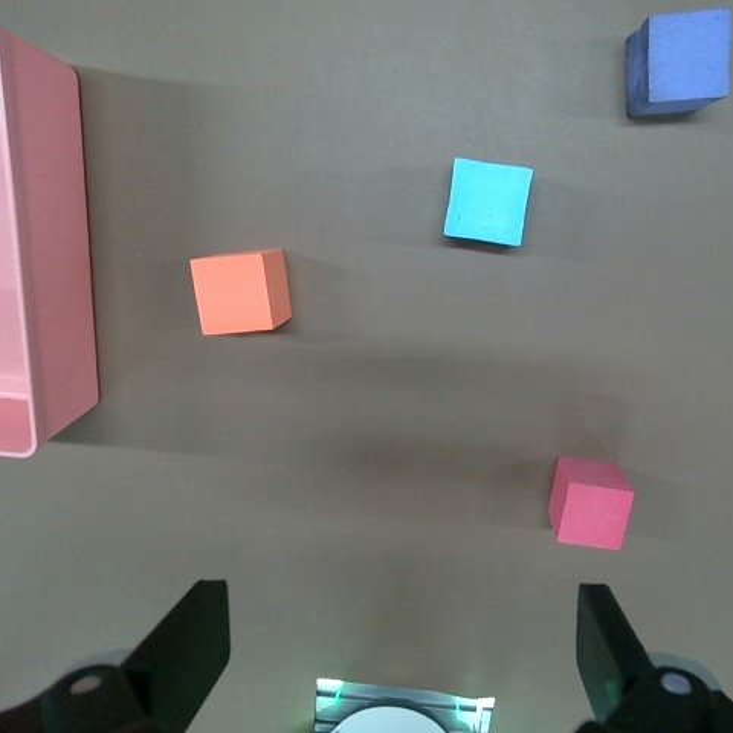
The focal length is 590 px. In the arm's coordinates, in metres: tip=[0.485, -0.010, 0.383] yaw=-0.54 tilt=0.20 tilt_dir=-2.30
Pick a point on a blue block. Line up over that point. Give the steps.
Blue block: pixel (677, 57)
Spot straight below the gripper: (446, 320)
Error right in the picture ≈ 0.173 m
Error up in the picture ≈ 0.202 m
Picture right, in the arm's axes = (cos(yaw), sin(yaw)) = (cos(-0.54), sin(-0.54)) = (0.858, -0.514)
Picture up, in the arm's axes = (-sin(yaw), cos(yaw)) = (0.514, 0.858)
Move = error right × picture right + error up × picture up = 0.173 × (0.858, -0.514) + 0.202 × (0.514, 0.858) = (0.252, 0.084) m
Goal = tip + move = (0.485, -0.010) + (0.252, 0.084) = (0.737, 0.074) m
Length of the move = √(0.252² + 0.084²) = 0.266 m
Already lined up (within 0.02 m)? 0.266 ≥ 0.02, so no
